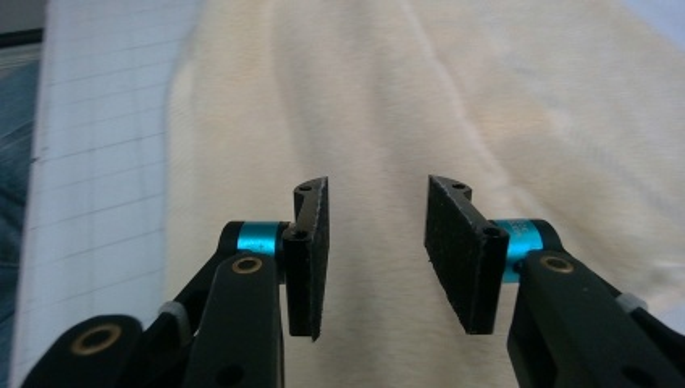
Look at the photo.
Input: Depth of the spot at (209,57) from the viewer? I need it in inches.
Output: 8.8
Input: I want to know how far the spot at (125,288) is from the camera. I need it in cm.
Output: 14.5
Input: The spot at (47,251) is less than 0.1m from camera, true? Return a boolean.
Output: false
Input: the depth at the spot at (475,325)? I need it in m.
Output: 0.078
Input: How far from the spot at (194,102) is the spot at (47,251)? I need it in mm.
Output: 102
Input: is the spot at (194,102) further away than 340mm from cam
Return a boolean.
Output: false
